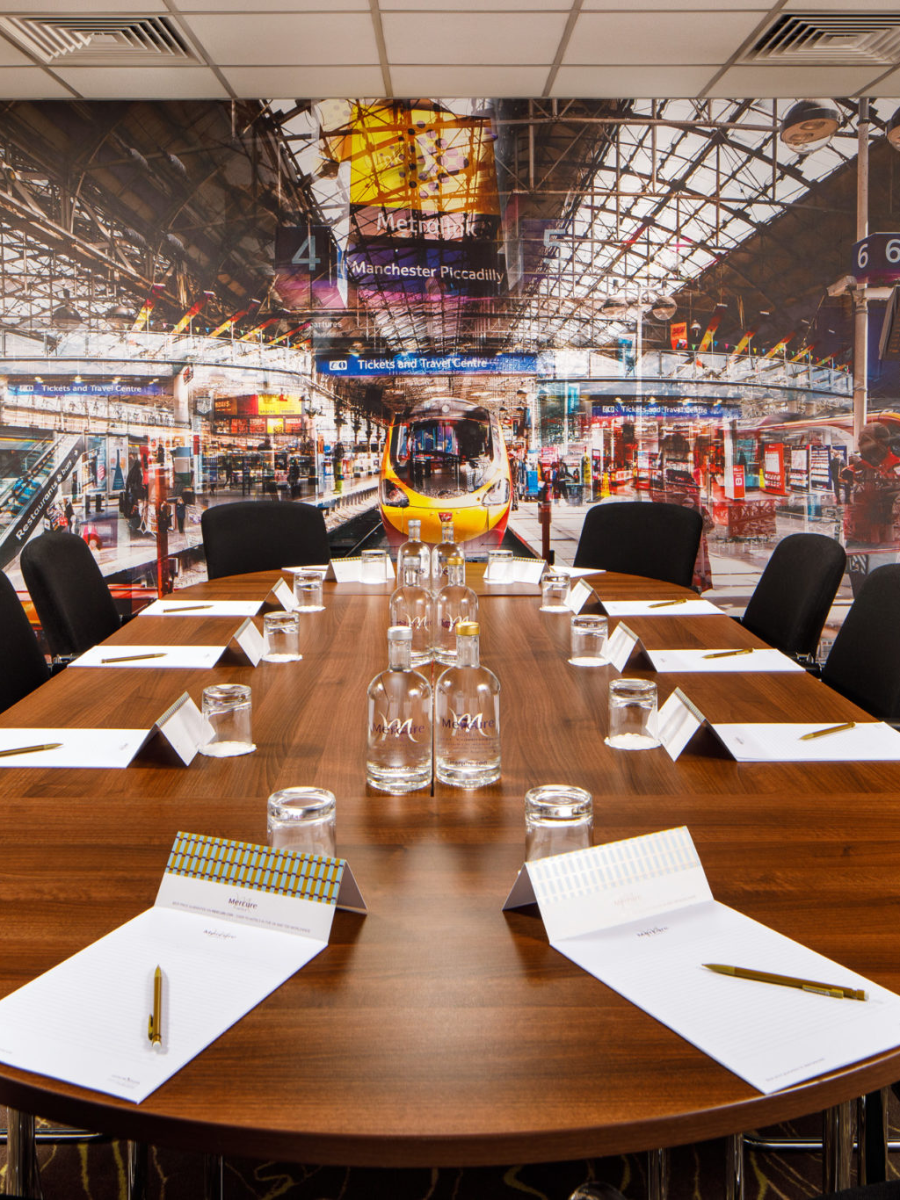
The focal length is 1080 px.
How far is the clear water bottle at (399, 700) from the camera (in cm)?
172.5
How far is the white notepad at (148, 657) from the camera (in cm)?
278.9
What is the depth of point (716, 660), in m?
2.662
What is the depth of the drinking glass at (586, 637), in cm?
270.7
